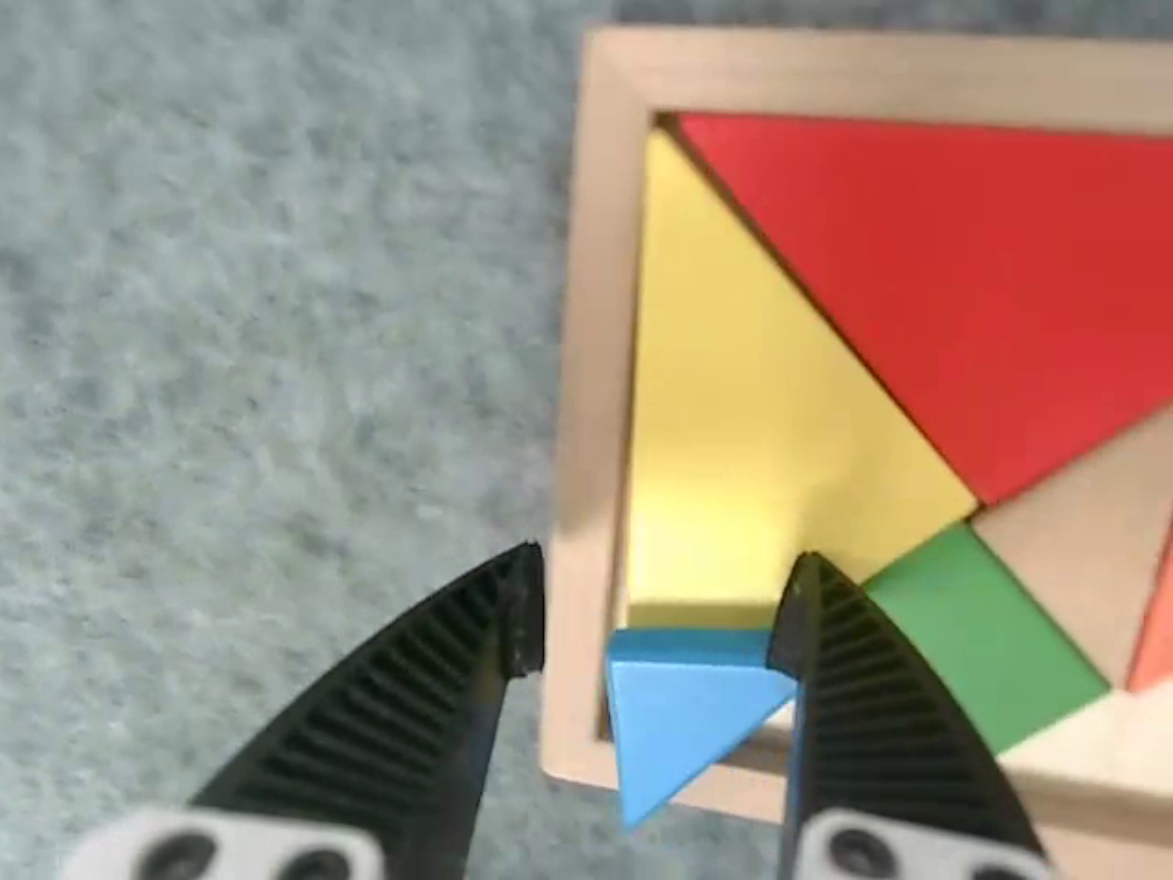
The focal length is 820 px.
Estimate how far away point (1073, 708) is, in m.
0.122
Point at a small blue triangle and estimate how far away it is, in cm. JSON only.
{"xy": [679, 704], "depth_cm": 12.9}
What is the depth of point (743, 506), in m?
0.125
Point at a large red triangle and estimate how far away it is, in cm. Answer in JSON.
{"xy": [972, 257], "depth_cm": 10.5}
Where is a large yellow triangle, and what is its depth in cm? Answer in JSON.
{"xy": [734, 422], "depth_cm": 12.1}
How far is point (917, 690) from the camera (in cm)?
9.6
